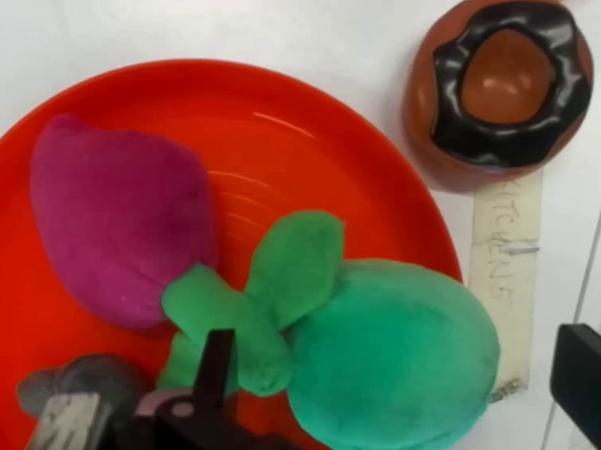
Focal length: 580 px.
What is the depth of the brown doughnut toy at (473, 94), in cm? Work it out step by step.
True span: about 5.8 cm
Opposite edges: (405, 94), (590, 94)
Span in the image = 590 - 405 = 185 px
Distance from the camera = focal length * true span / span in the image = 580 * 5.8 / 185 = 18.2 cm
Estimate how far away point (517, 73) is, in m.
0.19
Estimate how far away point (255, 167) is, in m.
0.21
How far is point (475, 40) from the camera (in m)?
0.19
